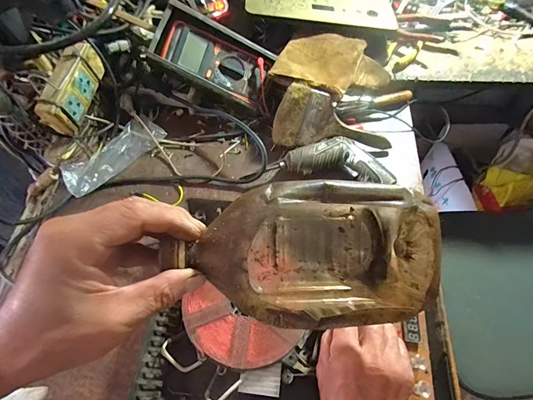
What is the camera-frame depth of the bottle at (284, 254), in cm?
25.8
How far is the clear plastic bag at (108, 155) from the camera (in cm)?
54.3
